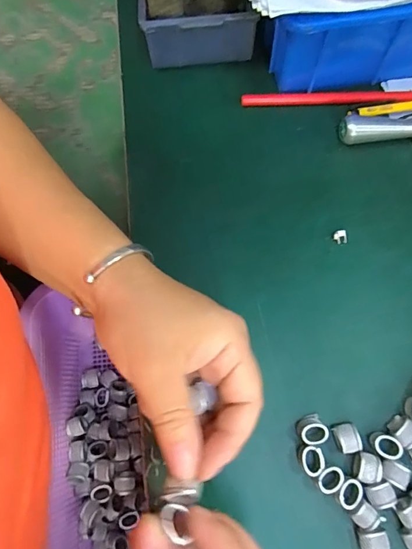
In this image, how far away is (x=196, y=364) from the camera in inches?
8.38

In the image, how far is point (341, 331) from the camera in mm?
290

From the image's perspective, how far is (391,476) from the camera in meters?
0.257

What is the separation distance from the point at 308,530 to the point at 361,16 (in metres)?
0.328

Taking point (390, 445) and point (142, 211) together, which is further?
point (142, 211)

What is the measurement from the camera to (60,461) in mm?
350

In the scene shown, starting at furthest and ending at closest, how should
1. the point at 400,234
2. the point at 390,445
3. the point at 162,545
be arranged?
the point at 400,234, the point at 390,445, the point at 162,545

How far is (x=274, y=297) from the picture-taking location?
0.972ft

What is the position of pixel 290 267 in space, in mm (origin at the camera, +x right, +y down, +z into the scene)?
(62, -6, 303)

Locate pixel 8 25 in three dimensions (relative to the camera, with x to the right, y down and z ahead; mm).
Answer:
(-717, -905, 1411)

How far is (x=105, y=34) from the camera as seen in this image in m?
1.309

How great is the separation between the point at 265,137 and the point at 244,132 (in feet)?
0.058

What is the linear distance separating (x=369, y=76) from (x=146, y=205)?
0.695 ft

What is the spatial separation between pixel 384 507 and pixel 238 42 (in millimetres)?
346

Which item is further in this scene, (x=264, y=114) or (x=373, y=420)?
(x=264, y=114)

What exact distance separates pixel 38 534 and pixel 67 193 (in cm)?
21.7

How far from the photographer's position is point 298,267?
303mm

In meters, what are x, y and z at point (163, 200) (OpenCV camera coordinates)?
(-0.034, -0.059, 0.321)

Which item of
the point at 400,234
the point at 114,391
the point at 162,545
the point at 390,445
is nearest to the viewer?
the point at 162,545

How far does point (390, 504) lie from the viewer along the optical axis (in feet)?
0.835

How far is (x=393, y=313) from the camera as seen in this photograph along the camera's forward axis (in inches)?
11.47

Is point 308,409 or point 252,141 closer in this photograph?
point 308,409

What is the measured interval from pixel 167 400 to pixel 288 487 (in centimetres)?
11.8
